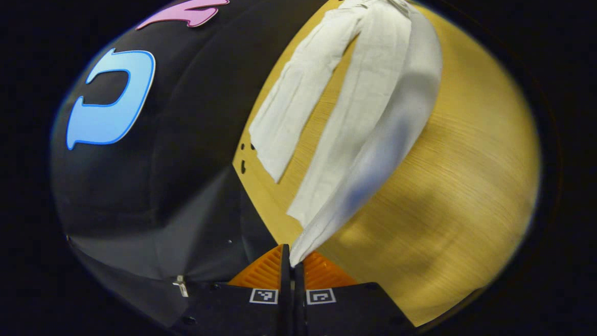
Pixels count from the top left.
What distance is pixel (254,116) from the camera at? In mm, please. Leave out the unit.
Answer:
500
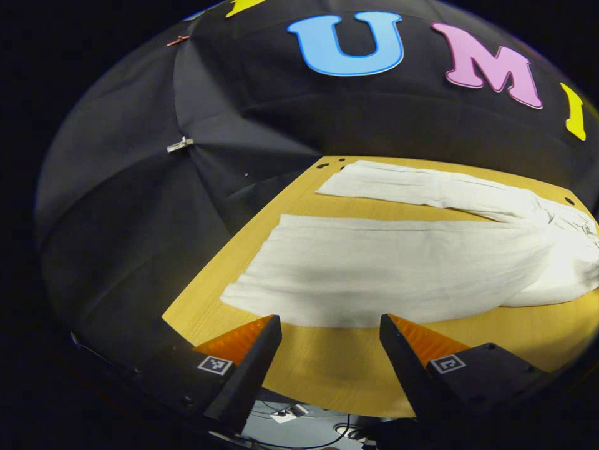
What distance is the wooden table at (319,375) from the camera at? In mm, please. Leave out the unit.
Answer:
159
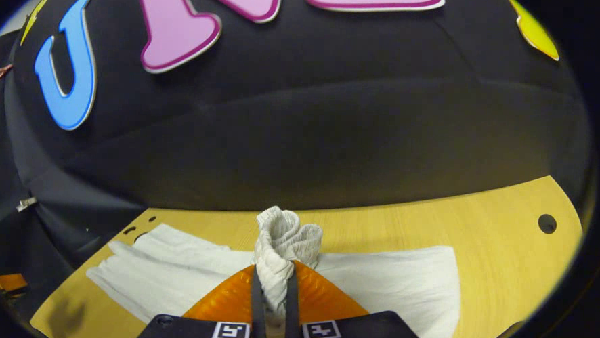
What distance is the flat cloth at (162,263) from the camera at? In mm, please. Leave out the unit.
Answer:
306
